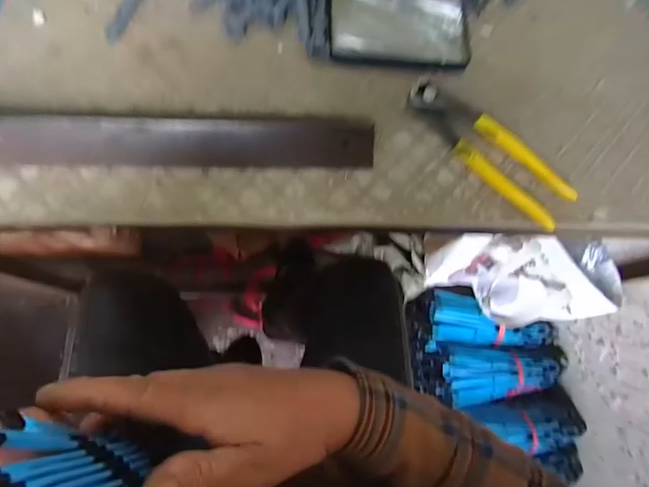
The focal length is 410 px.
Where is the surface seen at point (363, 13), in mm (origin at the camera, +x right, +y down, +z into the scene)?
(36, -211, 379)

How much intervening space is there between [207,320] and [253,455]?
849mm

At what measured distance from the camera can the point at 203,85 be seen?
1.171ft

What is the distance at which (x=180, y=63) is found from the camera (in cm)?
35.8

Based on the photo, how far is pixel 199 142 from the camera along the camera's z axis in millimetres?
325

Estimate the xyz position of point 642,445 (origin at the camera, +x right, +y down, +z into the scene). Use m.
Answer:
(0.563, 0.356, 0.715)

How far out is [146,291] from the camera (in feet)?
1.789

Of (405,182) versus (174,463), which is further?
(405,182)

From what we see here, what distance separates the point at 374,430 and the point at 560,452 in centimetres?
84.7

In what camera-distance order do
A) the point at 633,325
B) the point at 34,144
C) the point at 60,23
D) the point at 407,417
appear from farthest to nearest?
the point at 633,325, the point at 60,23, the point at 34,144, the point at 407,417

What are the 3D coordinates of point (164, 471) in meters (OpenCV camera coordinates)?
(-0.068, 0.097, 0.179)

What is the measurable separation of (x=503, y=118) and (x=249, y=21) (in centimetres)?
24.0

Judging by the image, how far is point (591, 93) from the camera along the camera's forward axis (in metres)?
0.390

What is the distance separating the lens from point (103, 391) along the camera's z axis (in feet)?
0.645

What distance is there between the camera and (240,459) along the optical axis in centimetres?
19.6

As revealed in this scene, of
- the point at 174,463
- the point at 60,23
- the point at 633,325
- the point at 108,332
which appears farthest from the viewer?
the point at 633,325

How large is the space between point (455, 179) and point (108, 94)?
0.975 feet

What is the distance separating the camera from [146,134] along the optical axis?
0.316 metres

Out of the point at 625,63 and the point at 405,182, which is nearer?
the point at 405,182

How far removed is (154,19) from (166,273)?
78.6 cm

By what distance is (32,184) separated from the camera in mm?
319

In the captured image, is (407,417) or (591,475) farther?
(591,475)

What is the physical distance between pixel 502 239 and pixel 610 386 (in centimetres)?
39.8
